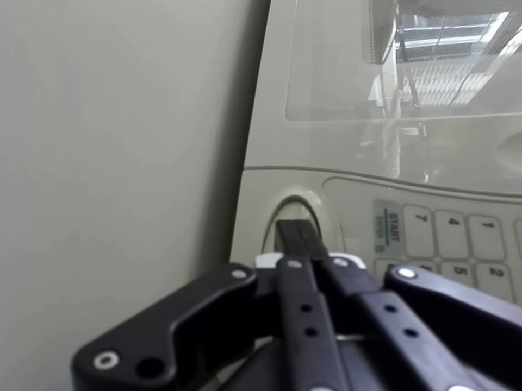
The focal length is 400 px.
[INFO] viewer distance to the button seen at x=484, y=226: 16.8 cm.
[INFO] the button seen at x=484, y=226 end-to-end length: 1.9 cm.
